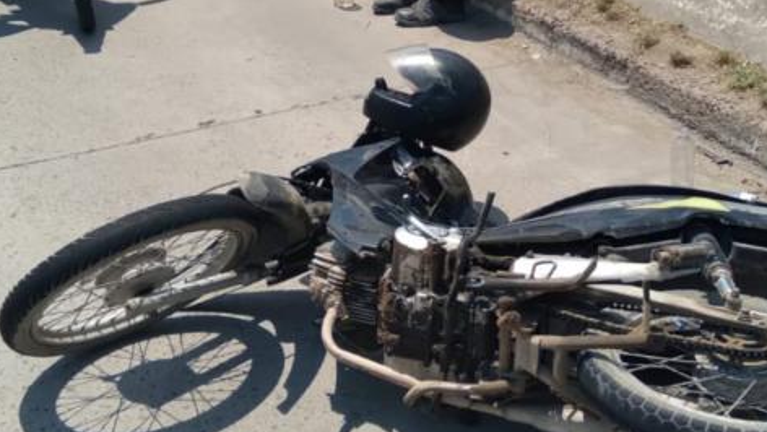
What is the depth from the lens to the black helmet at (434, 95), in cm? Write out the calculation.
Edge pixels: (363, 102), (492, 101)
Physical span across the view ~ 35.3 cm
Apparent span = sqrt((492 - 363)**2 + (102 - 101)**2) = 129 px
Focal length ~ 1110 px
Depth = focal length * physical span / apparent span = 1110 * 35.3 / 129 = 303.7 cm
